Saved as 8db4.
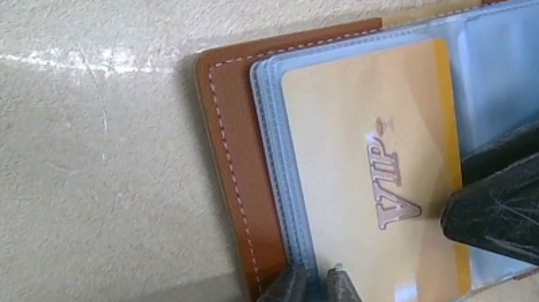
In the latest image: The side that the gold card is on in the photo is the right.
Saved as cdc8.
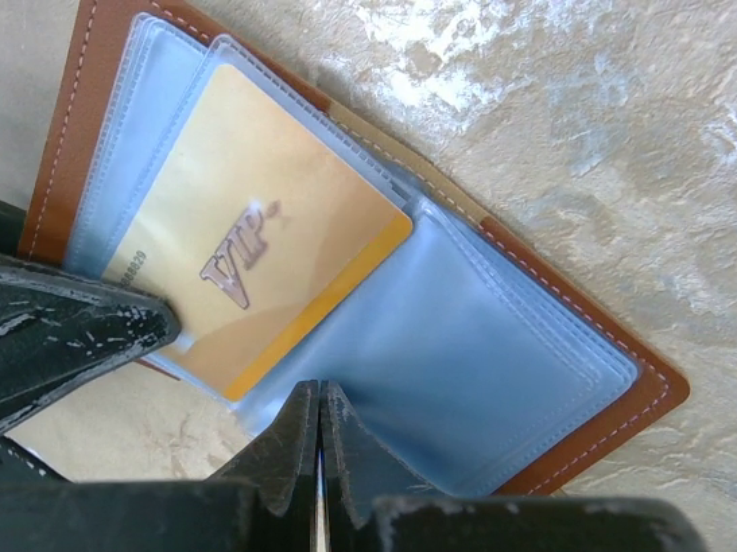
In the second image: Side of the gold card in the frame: left.
